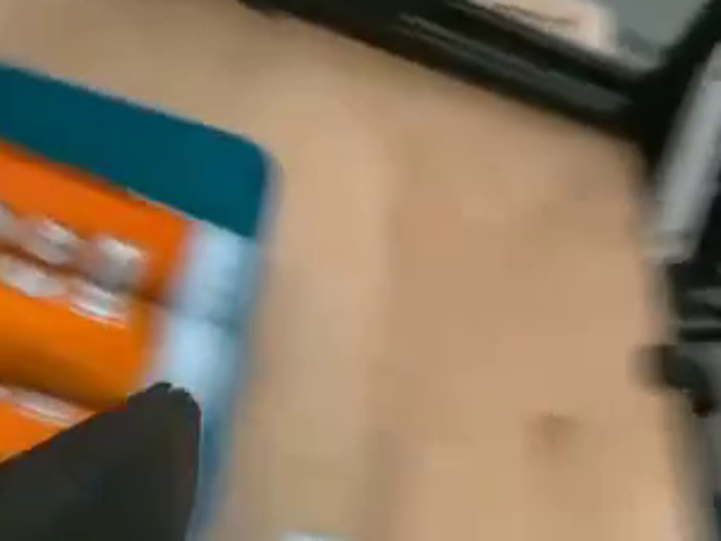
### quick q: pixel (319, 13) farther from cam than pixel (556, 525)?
yes

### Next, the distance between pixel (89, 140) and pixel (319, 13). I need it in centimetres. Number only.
25.7

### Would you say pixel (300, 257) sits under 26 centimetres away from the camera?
no

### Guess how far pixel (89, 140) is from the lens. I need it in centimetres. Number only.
35.5

